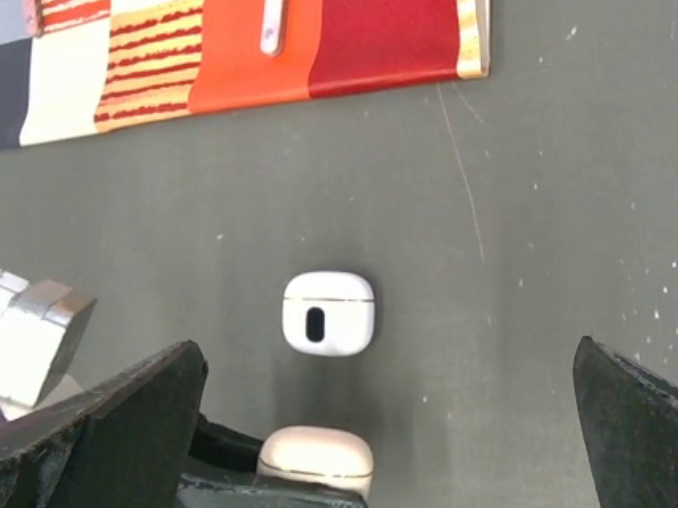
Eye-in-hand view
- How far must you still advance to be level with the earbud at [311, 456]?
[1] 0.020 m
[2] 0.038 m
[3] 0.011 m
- [2] 0.038 m
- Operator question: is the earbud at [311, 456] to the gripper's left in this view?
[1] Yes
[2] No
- [1] Yes
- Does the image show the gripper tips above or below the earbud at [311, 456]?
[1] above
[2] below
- [1] above
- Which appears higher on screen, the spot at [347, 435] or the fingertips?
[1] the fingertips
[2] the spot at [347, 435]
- [1] the fingertips
